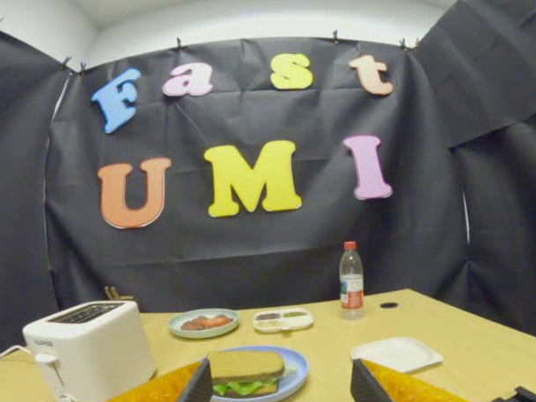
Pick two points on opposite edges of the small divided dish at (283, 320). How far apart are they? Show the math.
True size ~ 16.4 cm
Opposite edges: (252, 323), (313, 317)
Apparent size = sqrt((313 - 252)**2 + (323 - 317)**2) = 61 px
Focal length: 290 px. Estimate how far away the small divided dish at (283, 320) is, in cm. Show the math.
Depth = focal length * true size / apparent size = 290 * 16.4 / 61 = 78.0 cm
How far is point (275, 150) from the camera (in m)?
1.087
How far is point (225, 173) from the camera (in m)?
1.061
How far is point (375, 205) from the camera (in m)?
1.121
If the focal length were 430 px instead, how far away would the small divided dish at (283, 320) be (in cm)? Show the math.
Depth = focal length * true size / apparent size = 430 * 16.4 / 61 = 115.6 cm
